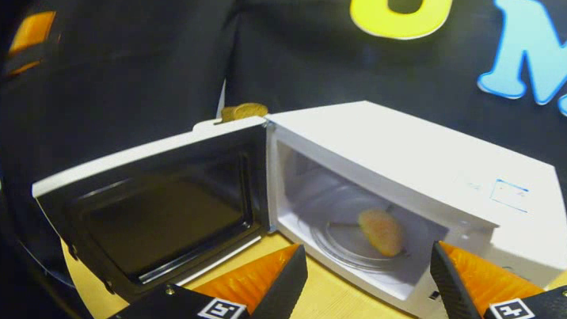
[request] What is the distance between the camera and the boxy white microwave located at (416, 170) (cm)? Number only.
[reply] 23.0
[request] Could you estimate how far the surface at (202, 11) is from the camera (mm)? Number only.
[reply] 785
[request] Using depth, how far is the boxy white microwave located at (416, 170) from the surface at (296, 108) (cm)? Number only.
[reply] 62.2
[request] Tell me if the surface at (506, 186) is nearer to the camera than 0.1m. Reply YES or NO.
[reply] NO
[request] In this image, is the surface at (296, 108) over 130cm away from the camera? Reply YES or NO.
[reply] NO
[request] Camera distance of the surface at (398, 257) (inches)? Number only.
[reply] 13.0
